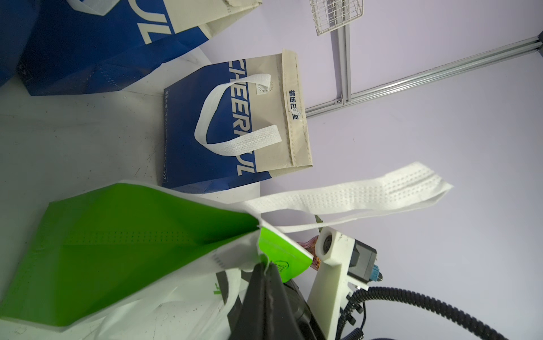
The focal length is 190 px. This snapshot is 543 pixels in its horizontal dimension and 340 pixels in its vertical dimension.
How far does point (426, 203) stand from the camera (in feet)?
0.401

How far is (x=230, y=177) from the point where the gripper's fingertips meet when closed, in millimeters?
222

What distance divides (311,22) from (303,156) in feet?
1.420

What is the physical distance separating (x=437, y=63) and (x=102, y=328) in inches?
41.15

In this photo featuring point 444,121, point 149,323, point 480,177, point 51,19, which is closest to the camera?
point 51,19

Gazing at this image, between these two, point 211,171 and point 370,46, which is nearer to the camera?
point 211,171

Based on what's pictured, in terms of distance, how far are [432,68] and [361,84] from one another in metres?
0.239

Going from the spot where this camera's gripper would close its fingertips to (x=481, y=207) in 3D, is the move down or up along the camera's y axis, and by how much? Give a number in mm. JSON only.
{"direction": "down", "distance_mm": 56}

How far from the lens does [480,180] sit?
56.4 centimetres

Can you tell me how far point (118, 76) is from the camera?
0.839 ft

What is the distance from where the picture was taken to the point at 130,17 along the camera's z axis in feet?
0.566

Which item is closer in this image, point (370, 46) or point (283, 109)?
point (283, 109)

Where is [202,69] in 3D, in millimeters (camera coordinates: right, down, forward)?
(-116, -166, 344)

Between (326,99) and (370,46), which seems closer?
(370,46)

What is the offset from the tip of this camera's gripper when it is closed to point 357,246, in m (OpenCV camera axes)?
(0.084, 0.018, 0.080)

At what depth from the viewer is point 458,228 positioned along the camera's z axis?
1.815 feet

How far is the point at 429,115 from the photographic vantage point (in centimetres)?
66.7

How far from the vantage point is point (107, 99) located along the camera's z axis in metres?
0.291

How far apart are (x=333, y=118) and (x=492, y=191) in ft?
1.708

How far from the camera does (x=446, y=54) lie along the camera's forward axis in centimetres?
63.3

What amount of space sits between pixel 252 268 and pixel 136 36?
21.4cm

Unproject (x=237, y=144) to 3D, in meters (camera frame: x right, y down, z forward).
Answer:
(-0.043, -0.032, 0.281)

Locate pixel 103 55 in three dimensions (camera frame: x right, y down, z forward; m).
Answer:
(-0.157, -0.101, 0.183)

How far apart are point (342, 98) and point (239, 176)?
2.065 feet

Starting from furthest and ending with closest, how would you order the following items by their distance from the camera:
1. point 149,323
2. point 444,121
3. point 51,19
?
point 444,121 → point 149,323 → point 51,19

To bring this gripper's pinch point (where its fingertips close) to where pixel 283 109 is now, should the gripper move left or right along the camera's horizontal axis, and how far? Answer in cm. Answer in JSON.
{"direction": "right", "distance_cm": 2.7}

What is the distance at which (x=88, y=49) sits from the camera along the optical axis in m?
0.182
